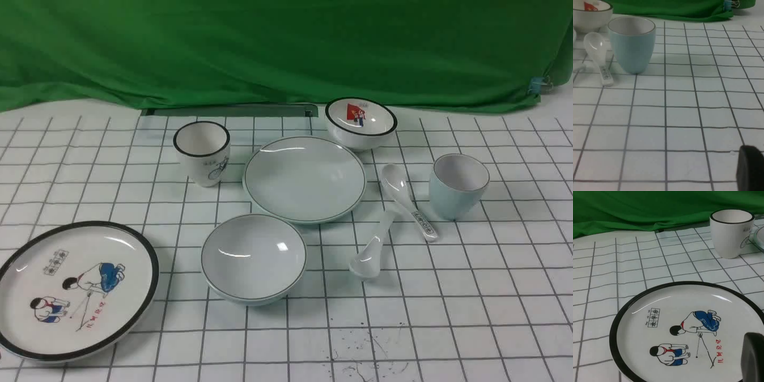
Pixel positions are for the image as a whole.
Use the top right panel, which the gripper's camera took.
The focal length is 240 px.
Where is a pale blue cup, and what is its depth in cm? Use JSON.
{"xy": [632, 45], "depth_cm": 36.6}
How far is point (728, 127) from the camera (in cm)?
32.7
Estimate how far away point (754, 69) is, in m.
0.46
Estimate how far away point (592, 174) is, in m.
0.26
